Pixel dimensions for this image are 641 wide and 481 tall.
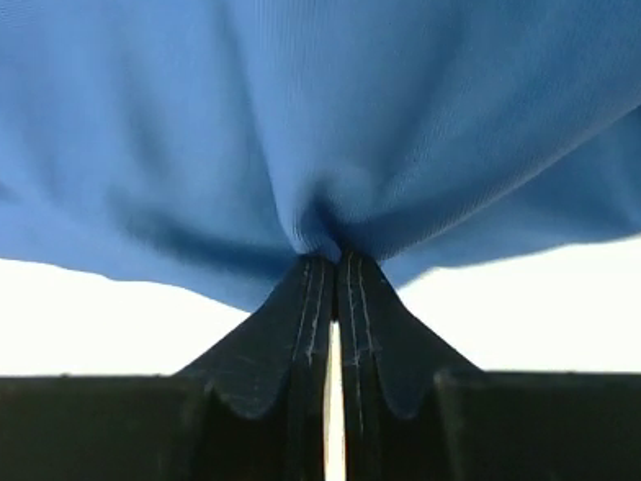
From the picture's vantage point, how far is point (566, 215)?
6.52 inches

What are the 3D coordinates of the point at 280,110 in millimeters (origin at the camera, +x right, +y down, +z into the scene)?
(-9, -29, 143)

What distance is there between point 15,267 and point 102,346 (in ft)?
0.287

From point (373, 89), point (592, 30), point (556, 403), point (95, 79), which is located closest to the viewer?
point (556, 403)

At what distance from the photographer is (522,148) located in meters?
0.125

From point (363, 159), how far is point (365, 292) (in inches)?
1.44

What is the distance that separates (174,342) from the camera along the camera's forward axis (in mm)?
423

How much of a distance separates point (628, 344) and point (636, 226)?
2.78 inches

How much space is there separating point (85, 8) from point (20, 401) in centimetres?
19.0

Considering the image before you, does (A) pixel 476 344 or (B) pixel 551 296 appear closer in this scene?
(B) pixel 551 296

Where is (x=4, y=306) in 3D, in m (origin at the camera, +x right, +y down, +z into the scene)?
(-0.277, 0.057, 0.576)

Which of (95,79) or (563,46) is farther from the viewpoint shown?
(95,79)

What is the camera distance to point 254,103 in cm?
15.9

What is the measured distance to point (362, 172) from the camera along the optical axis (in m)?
0.138

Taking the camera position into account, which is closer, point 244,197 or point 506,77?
point 506,77

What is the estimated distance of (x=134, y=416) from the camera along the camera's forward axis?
3.2 cm

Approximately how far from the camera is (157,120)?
7.59 inches

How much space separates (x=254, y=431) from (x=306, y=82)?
106 millimetres

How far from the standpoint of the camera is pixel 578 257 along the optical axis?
20.6 centimetres

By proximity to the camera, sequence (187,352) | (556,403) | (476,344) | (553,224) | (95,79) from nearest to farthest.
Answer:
(556,403) < (553,224) < (95,79) < (476,344) < (187,352)

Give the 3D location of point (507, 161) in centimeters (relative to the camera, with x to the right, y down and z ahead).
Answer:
(3.8, -1.6, 12.8)

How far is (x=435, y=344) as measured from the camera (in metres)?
0.090

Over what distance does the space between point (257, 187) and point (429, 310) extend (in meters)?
0.117
